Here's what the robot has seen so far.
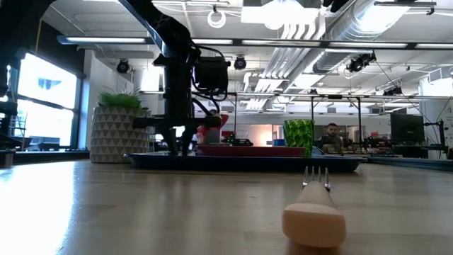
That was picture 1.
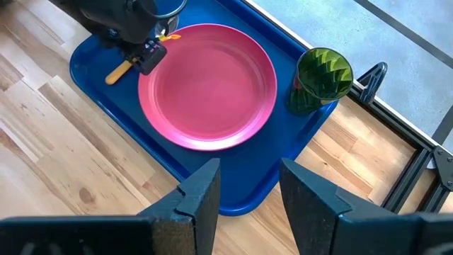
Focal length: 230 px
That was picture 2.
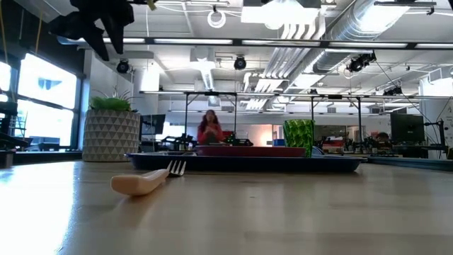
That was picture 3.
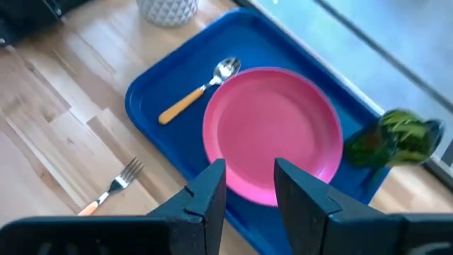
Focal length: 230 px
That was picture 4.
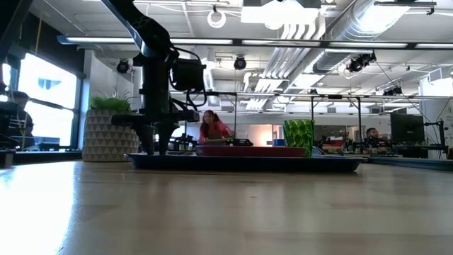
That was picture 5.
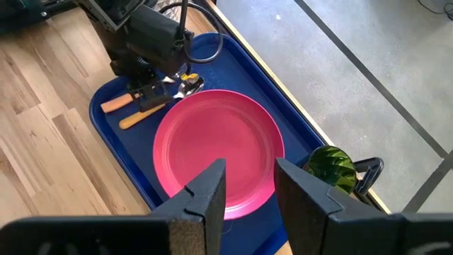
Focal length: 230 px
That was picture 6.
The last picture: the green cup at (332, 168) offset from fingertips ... right: 17.8 centimetres, then down: 16.7 centimetres, then forward: 28.1 centimetres
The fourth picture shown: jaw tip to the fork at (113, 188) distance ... 34.3 centimetres
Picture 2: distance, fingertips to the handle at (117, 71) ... 43.0 centimetres
